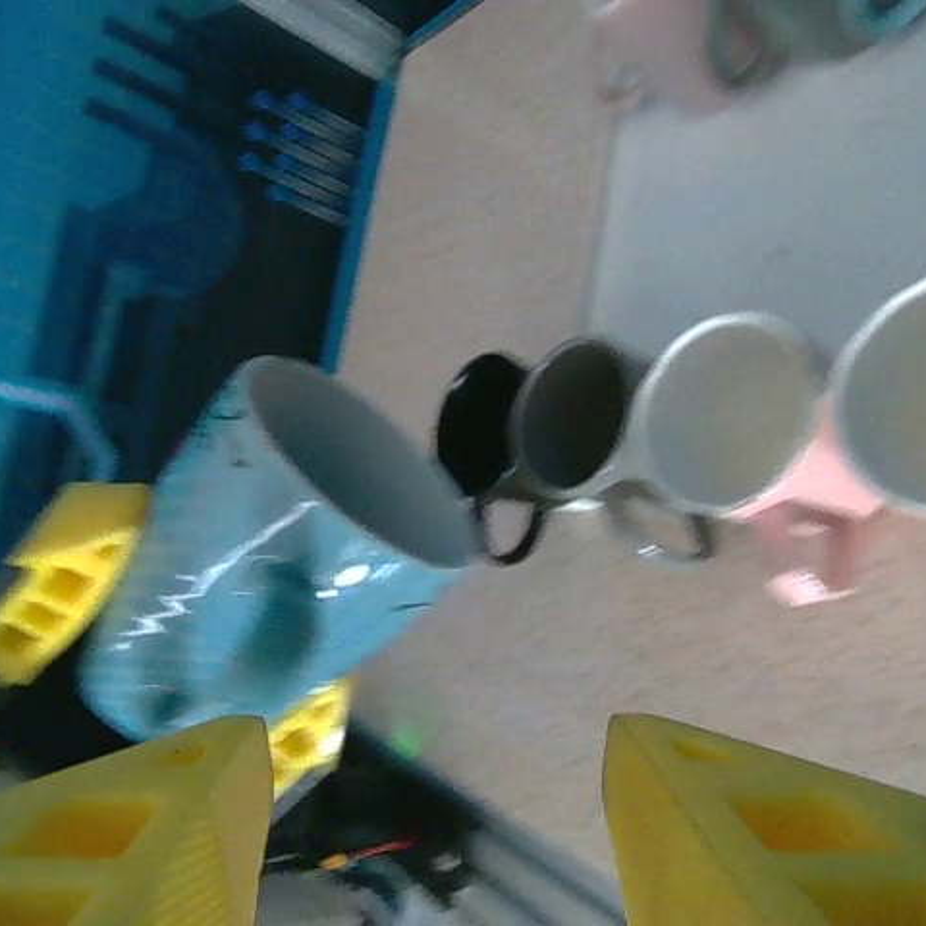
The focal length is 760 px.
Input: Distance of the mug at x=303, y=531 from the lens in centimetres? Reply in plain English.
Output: 17.1 centimetres from the camera.
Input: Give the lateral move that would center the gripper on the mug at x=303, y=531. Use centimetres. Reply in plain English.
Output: That's 2.9 centimetres left.
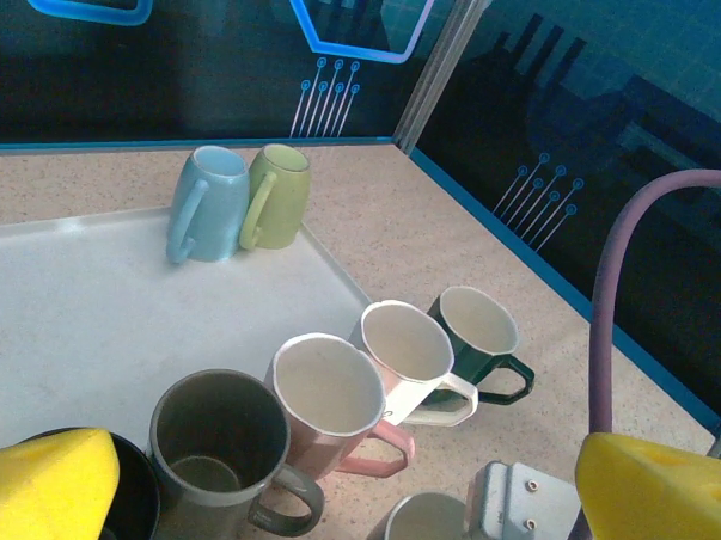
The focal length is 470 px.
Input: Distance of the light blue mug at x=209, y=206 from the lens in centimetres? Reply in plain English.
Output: 46.5 centimetres from the camera.
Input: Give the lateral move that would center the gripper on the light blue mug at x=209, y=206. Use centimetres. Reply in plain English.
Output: That's 13.7 centimetres left.
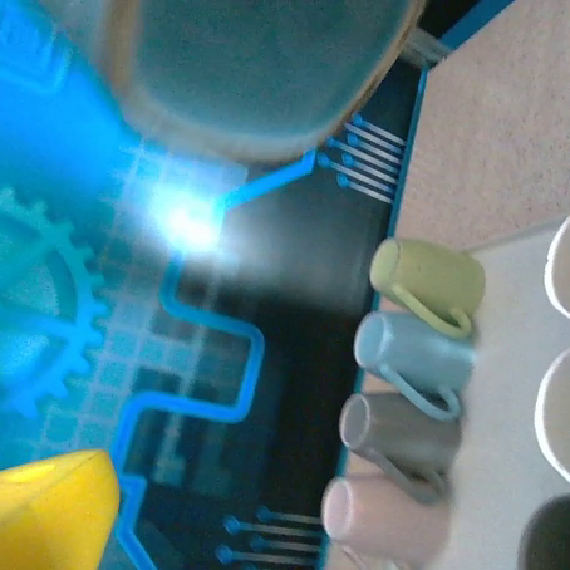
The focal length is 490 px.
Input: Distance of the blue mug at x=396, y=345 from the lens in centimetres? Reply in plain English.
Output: 47.1 centimetres from the camera.
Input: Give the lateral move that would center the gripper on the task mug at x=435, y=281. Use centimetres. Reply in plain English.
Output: That's 7.8 centimetres right.
